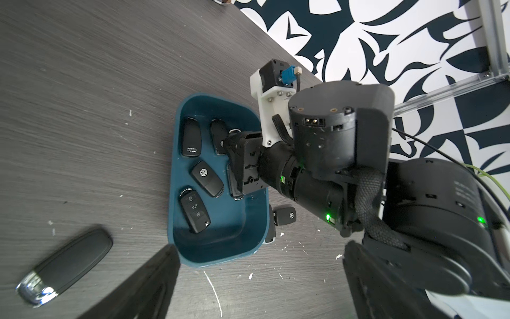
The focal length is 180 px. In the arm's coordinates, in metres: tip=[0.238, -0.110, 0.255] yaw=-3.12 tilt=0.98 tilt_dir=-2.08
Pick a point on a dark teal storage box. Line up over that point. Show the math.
Dark teal storage box: at (231, 239)
Spot straight below the gripper: (165, 231)
Gap right in the image ~ 0.108 m
Gap up in the image ~ -0.016 m
Image right, in the arm's axes = (cos(yaw), sin(yaw)) = (cos(-3.12), sin(-3.12)) = (-1.000, -0.022)
Image up, in the arm's axes = (-sin(yaw), cos(yaw)) = (0.022, -1.000)
Move = gap right * image right + gap up * image up = 0.108 * (-1.000, -0.022) + (-0.016) * (0.022, -1.000) = (-0.108, 0.014) m
New position = tip + move = (0.238, -0.110) + (-0.108, 0.014) = (0.130, -0.096) m
Length of the move = sqrt((-0.108)**2 + 0.014**2) = 0.109 m
Lined up already (within 0.02 m)? 0.109 >= 0.02, so no
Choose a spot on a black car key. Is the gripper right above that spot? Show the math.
Black car key: at (192, 204)
Spot straight below the gripper: (165, 231)
Gap right in the image ~ 0.031 m
Gap up in the image ~ 0.038 m
Image right, in the arm's axes = (cos(yaw), sin(yaw)) = (cos(-3.12), sin(-3.12)) = (-1.000, -0.022)
Image up, in the arm's axes = (-sin(yaw), cos(yaw)) = (0.022, -1.000)
Move = gap right * image right + gap up * image up = 0.031 * (-1.000, -0.022) + 0.038 * (0.022, -1.000) = (-0.030, -0.039) m
New position = tip + move = (0.238, -0.110) + (-0.030, -0.039) = (0.208, -0.149) m
Length of the move = sqrt((-0.030)**2 + (-0.039)**2) = 0.049 m
Lined up (within 0.02 m)? 0.049 >= 0.02, so no
